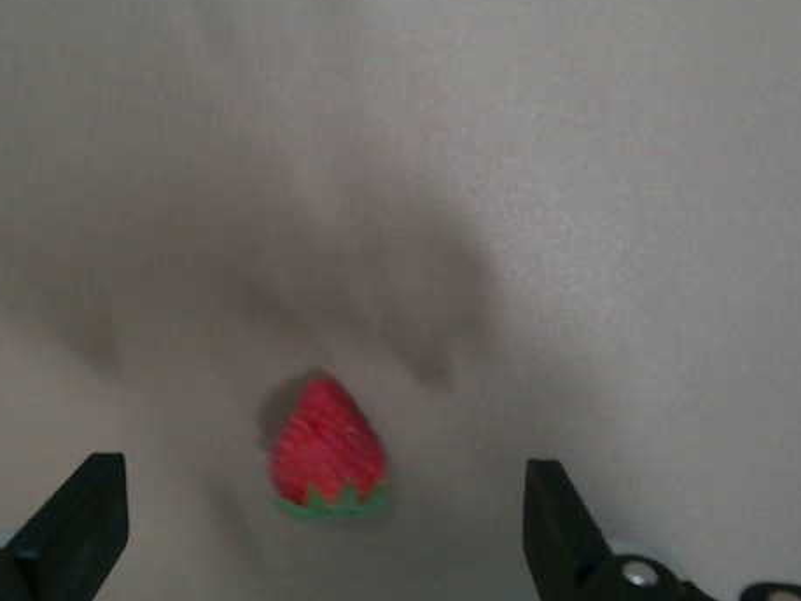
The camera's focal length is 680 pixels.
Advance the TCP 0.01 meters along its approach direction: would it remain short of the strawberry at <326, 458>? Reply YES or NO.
YES
